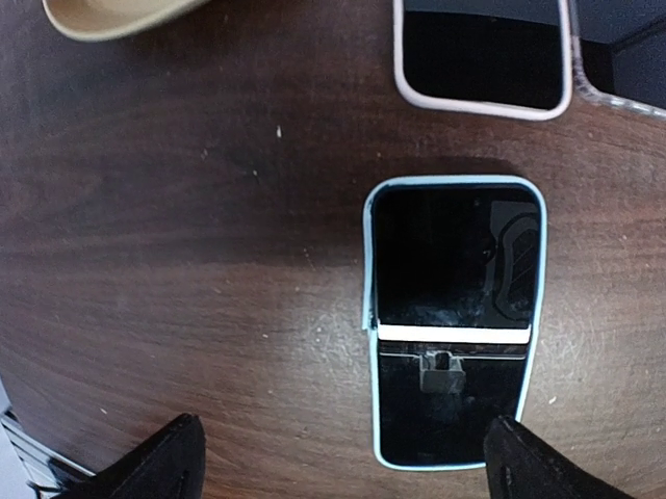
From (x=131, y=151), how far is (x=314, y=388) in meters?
0.161

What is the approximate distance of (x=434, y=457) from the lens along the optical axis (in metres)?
0.163

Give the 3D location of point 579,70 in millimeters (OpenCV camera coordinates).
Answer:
(103, -83, 112)

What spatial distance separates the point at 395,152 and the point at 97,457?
1.158 ft

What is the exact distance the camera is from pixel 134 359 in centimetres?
19.2

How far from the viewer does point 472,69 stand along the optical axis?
12.1cm

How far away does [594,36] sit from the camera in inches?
4.17

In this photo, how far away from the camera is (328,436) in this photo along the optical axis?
0.594 feet

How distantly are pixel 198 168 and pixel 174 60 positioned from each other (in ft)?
0.200

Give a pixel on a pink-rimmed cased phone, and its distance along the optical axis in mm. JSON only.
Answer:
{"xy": [483, 57], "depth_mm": 119}

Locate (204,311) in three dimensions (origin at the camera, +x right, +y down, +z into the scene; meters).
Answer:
(-0.073, 0.027, 0.174)

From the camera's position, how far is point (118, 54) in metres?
0.149

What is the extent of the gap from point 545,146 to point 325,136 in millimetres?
98

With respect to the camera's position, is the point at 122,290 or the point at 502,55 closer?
the point at 502,55

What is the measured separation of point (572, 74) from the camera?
0.115m

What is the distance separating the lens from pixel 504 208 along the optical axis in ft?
0.429

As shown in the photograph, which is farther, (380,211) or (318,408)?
(318,408)
